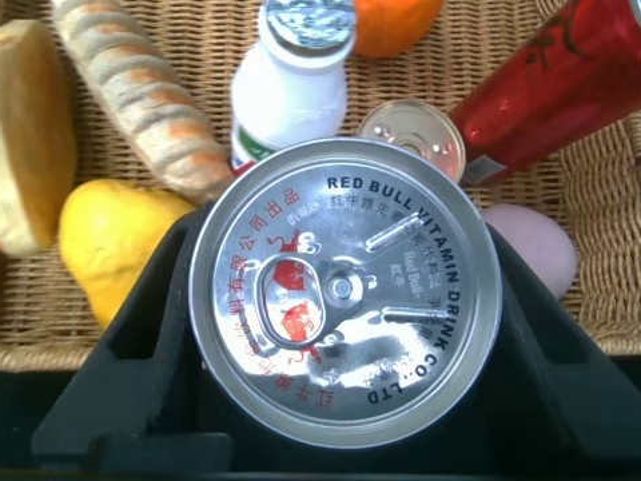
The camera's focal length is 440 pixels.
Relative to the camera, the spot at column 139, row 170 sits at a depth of 27.1 cm.
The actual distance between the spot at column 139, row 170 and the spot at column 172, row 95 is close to 6.9 cm.
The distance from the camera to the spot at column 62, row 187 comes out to 22.3 cm.
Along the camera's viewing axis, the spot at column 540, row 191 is 31.4 cm out.
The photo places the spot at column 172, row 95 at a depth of 22.3 cm.
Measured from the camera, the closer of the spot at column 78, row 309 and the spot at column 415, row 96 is the spot at column 78, row 309.
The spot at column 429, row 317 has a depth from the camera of 9.3 cm.
